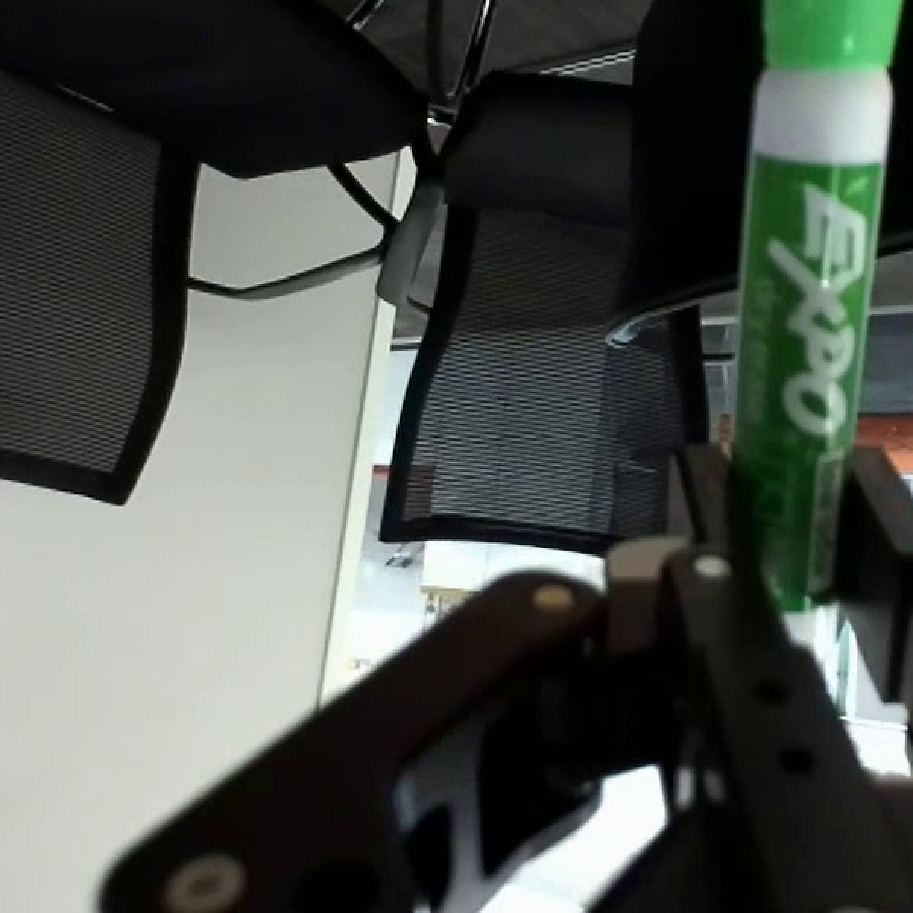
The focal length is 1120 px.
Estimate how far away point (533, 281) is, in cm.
171.5
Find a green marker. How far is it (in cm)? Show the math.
Pixel: (816, 257)
Endpoints: (742, 218), (876, 234)
Apparent size = sqrt((876 - 742)**2 + (234 - 218)**2) = 135 px
Physical size ~ 1.7 cm
Distance from the camera = focal length * physical size / apparent size = 1120 * 1.7 / 135 = 14.1 cm
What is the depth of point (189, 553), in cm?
207.3
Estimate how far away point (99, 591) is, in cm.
191.3
